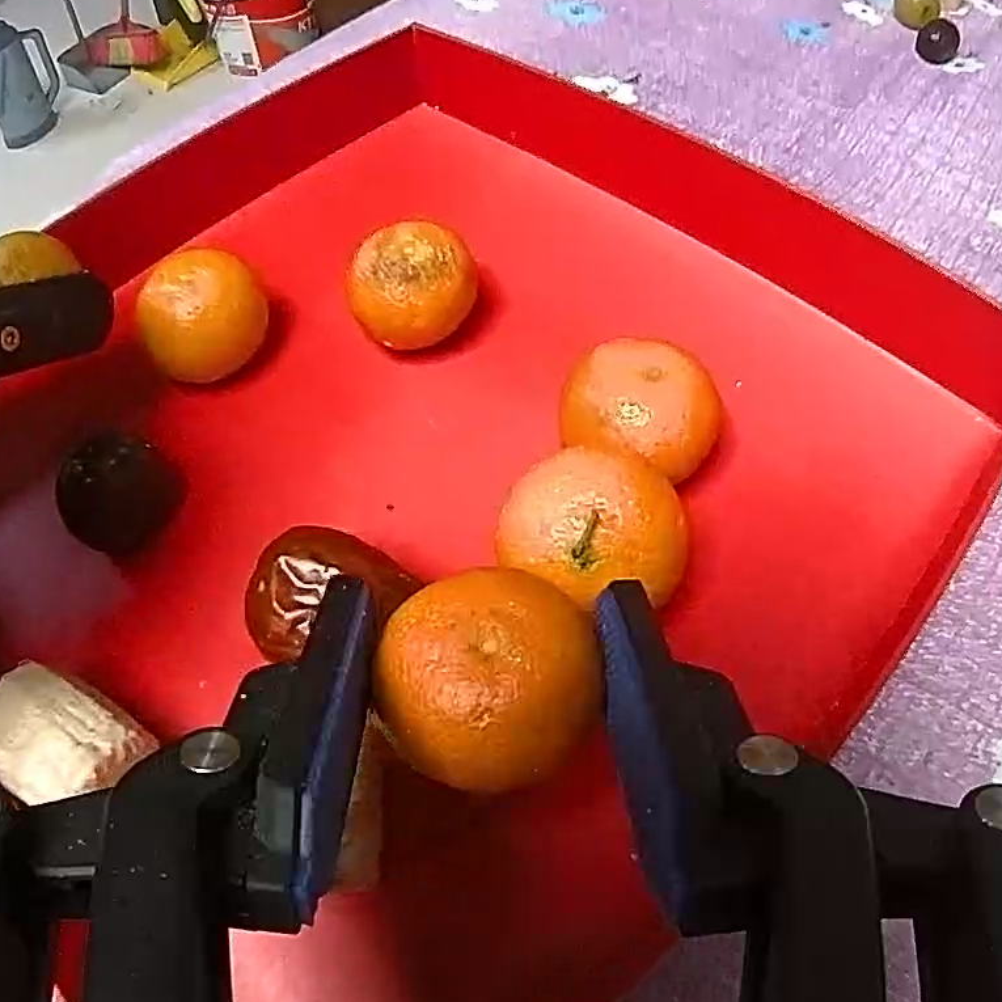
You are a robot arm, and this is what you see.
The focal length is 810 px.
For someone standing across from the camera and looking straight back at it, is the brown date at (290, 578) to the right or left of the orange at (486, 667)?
Right.

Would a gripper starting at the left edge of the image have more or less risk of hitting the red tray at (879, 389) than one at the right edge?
Less.

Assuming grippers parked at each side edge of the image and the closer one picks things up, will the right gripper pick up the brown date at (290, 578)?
No.

